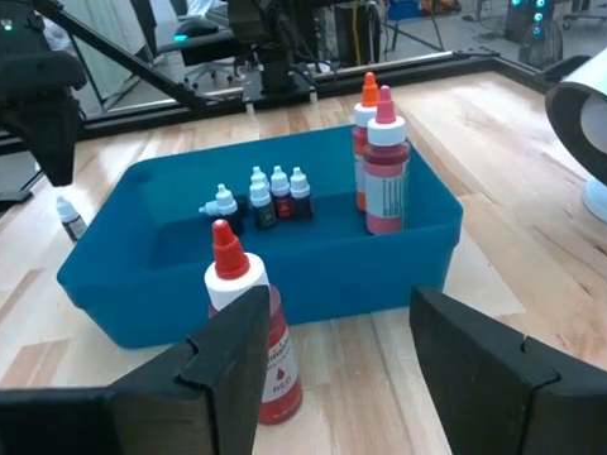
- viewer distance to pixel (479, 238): 332 millimetres.
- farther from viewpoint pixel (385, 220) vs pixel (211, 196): Pixel (211, 196).
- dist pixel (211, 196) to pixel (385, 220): 178 millimetres.
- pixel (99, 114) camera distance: 740 millimetres.
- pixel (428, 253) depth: 249 millimetres.
